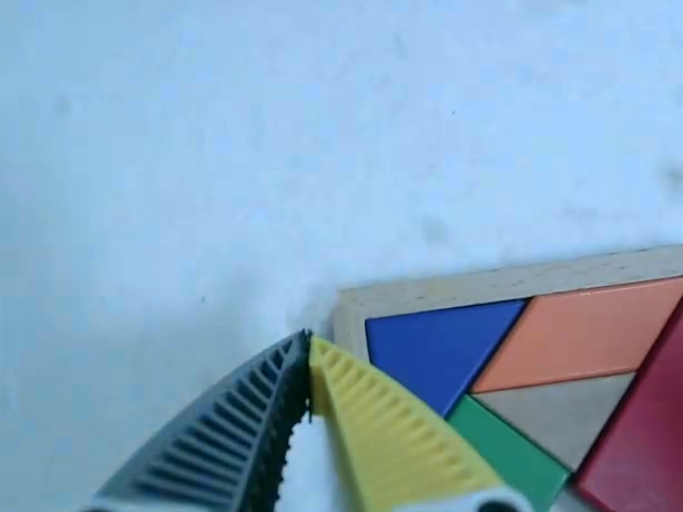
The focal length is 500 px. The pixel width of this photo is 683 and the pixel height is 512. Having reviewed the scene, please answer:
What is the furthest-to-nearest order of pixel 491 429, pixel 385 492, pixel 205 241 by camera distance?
pixel 205 241 → pixel 491 429 → pixel 385 492

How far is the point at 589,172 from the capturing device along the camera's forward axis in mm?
170

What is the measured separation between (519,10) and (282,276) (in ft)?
0.429

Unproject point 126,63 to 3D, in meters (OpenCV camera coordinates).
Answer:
(-0.076, -0.068, 0.179)

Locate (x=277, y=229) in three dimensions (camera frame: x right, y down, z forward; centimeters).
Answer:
(-2.1, -0.9, 16.4)

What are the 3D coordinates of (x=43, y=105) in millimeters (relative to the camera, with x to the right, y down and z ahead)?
(-104, -52, 175)

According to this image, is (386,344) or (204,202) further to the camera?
(204,202)

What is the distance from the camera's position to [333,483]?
0.471ft

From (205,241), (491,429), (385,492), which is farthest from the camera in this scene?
(205,241)

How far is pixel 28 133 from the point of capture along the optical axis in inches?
6.78

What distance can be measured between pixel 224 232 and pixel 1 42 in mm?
112

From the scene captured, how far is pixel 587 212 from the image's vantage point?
166 millimetres

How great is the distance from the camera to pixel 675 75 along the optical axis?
18.0 cm

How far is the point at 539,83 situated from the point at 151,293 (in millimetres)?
150

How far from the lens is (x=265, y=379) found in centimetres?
10.7

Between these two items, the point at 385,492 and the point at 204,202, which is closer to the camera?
the point at 385,492

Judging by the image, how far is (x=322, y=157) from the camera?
171mm

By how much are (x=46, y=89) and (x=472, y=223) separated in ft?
0.508

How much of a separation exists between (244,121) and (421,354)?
9.8cm

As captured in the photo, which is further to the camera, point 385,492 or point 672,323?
point 672,323

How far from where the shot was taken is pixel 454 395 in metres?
0.142

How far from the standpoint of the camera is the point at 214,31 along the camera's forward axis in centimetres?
18.3

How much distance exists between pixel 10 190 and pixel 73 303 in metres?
0.046
